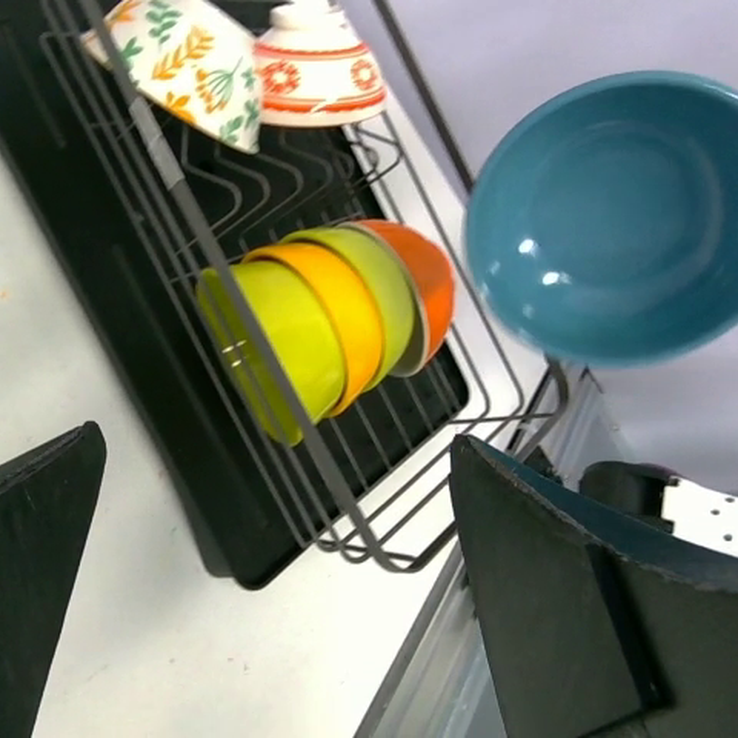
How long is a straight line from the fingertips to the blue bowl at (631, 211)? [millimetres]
198 mm
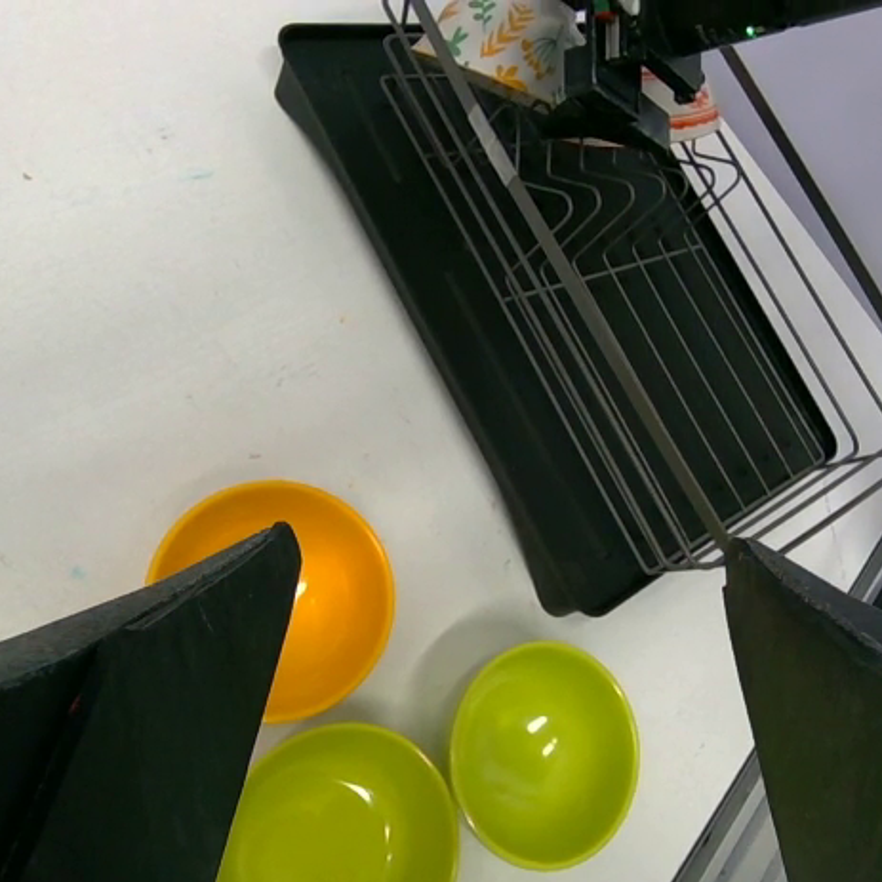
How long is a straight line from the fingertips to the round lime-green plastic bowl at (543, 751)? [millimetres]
306 mm
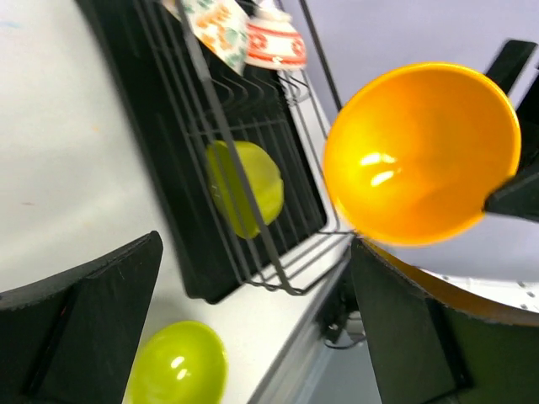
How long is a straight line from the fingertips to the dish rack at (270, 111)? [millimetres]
403 mm
